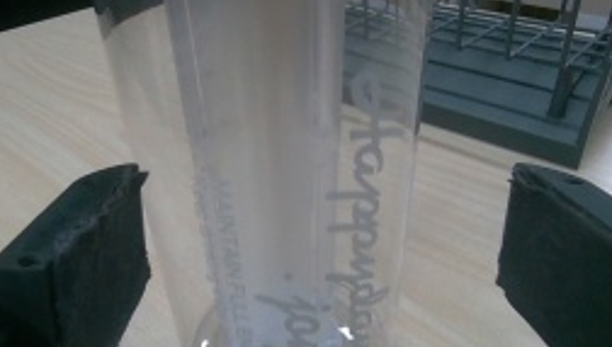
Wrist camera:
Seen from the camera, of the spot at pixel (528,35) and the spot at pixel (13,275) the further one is the spot at pixel (528,35).
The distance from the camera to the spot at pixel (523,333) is 19.3 cm.
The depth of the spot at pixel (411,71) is 11.7 cm.
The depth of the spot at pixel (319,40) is 9.8 cm.
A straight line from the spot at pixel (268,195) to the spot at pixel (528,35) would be 27.8 cm long.
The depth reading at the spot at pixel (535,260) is 9.0 cm.
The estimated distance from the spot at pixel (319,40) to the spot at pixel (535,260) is 5.3 cm.
